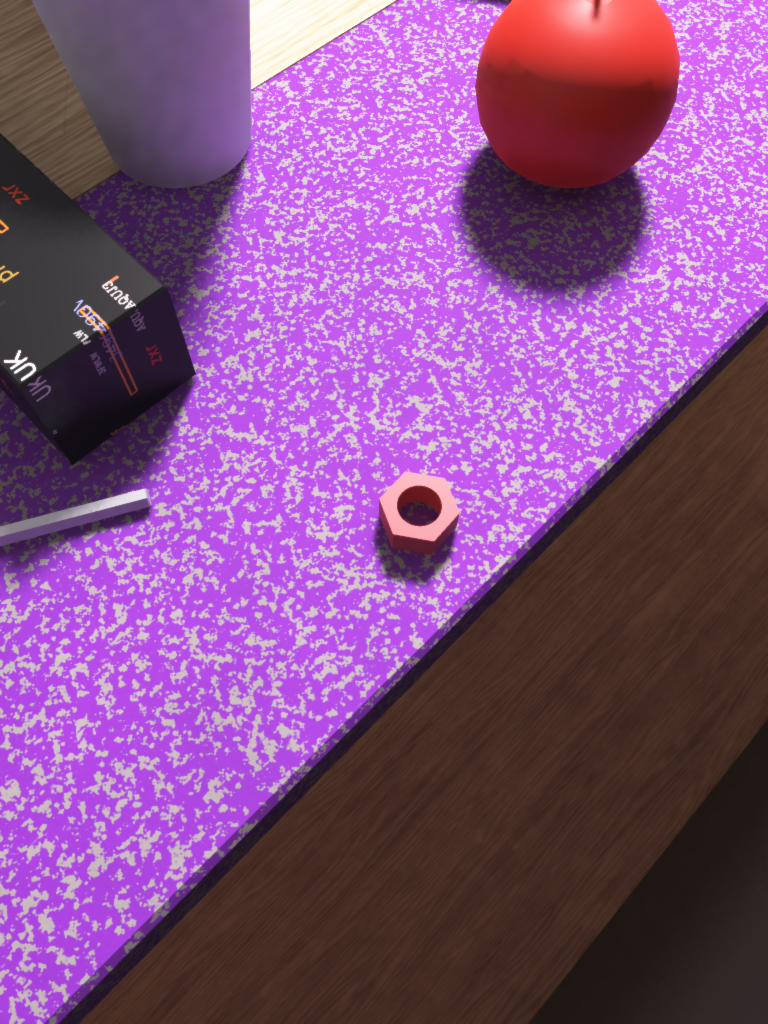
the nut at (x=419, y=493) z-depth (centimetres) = 24
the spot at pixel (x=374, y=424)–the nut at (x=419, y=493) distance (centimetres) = 3
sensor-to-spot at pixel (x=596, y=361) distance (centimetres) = 26
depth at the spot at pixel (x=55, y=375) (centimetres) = 21
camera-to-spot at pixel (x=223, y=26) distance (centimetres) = 24
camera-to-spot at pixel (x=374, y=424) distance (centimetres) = 25
